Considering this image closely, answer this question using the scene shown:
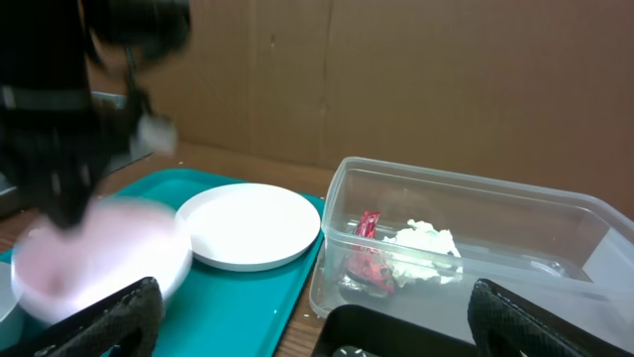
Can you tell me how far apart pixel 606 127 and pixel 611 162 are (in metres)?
0.060

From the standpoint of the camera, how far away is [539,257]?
1.367 ft

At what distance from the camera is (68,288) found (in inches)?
10.65

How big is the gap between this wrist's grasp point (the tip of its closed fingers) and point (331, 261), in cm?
19.3

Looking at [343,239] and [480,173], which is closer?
[343,239]

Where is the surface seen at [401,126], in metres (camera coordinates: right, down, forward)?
(0.156, -0.091, 0.575)

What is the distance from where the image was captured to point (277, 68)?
593 millimetres

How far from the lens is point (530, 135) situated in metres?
0.524

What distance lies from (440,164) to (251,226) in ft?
1.184

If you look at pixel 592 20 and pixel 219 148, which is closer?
pixel 592 20

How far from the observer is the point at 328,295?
30.8 centimetres

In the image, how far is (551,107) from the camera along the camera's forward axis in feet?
1.639

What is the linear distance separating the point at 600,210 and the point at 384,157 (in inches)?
12.65

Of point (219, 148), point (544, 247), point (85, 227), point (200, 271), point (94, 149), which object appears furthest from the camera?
point (219, 148)

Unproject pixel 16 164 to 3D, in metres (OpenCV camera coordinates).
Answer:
(-0.205, -0.009, 0.219)

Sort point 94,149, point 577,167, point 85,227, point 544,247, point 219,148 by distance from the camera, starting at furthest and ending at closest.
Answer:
point 219,148
point 577,167
point 544,247
point 85,227
point 94,149

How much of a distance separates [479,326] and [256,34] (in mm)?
594

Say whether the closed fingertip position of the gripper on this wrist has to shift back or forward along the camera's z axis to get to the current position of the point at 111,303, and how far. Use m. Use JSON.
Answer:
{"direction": "back", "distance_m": 0.021}

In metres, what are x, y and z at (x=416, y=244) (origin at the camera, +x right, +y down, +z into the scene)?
(0.120, 0.079, 0.376)

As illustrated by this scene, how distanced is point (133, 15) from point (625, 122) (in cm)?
65.2

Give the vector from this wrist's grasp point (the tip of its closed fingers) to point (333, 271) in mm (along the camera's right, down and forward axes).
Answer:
(17, 49, 193)

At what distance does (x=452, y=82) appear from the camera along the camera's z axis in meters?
0.524

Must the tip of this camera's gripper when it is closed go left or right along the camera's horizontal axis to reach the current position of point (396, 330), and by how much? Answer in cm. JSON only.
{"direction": "right", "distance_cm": 6.9}

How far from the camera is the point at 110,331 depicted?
72 mm

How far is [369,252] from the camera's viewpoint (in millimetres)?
268

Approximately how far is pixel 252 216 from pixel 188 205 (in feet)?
0.281

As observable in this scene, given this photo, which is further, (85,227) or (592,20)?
(592,20)
